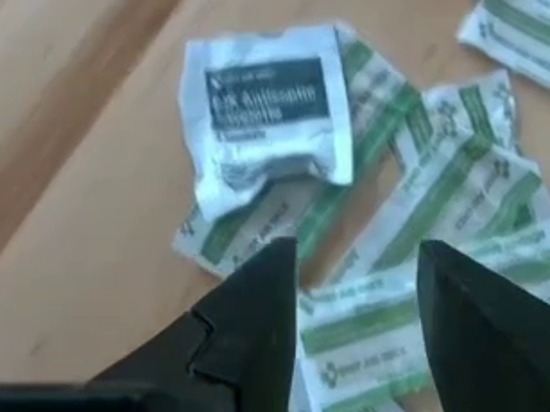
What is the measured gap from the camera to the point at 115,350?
0.541 ft

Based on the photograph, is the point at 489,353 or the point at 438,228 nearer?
the point at 489,353

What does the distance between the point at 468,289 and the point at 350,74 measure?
107 mm

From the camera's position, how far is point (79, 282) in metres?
0.166

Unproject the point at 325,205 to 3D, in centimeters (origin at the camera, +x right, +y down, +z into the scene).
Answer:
(1.5, 0.0, 17.1)

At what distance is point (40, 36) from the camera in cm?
17.2

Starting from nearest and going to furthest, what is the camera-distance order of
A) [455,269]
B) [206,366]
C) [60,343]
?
[206,366], [455,269], [60,343]

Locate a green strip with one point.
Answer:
(443,228)

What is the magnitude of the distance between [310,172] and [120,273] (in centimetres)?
6.1

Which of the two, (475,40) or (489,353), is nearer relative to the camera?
(489,353)

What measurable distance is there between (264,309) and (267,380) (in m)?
0.010

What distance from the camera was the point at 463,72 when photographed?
7.04 inches

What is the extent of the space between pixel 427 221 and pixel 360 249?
0.022m

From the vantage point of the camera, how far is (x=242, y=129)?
170 millimetres

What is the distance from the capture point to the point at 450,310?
8.4 cm

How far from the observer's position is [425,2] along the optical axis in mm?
181

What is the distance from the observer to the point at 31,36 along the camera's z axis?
172 millimetres

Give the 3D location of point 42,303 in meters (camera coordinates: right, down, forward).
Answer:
(-0.064, 0.027, 0.165)

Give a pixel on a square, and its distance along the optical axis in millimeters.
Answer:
[264, 110], 171 millimeters
